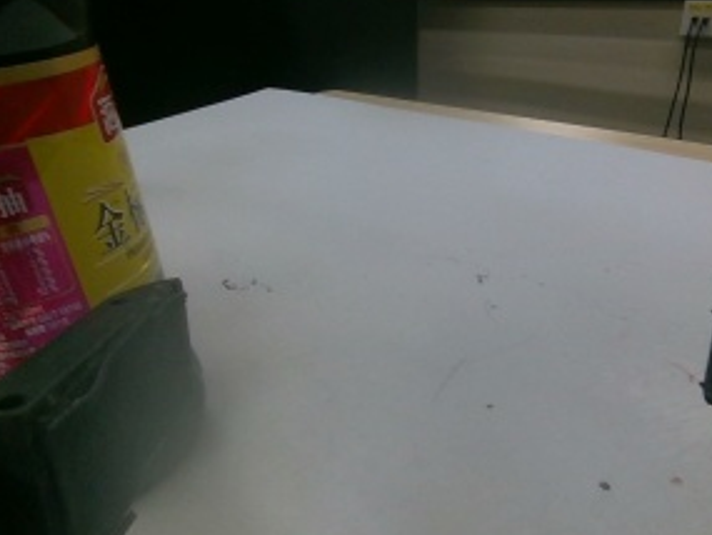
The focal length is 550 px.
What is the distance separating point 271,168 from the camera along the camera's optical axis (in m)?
0.439

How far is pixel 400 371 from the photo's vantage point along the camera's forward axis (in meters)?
0.216

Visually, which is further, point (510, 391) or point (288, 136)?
point (288, 136)

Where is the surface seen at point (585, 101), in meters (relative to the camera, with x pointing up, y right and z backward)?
(0.494, 0.684, -1.558)

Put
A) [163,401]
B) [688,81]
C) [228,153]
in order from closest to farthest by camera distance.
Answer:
[163,401]
[228,153]
[688,81]

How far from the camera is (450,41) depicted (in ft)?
5.736

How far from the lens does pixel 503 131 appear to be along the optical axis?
46.9cm

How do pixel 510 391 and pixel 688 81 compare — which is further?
pixel 688 81

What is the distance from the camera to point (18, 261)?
0.134m

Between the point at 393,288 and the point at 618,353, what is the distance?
107mm

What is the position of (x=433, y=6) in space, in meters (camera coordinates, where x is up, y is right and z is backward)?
(0.847, 0.253, -1.734)

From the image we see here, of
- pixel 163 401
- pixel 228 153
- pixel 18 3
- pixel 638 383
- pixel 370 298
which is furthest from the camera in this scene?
pixel 228 153

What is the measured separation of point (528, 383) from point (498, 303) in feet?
0.176

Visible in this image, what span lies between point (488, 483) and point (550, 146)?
0.327 m

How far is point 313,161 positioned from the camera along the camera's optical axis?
0.446 m

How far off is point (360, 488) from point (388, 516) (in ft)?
0.044

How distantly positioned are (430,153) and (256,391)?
11.01 inches

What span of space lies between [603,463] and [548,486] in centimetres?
2.1

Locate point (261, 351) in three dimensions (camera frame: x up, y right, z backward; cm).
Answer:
(-3.6, -4.0, -23.6)

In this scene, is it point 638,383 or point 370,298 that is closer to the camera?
point 638,383

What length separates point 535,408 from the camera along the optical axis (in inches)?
7.49

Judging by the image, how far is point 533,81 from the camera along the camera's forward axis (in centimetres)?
163.2

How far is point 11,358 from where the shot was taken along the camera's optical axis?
0.473ft
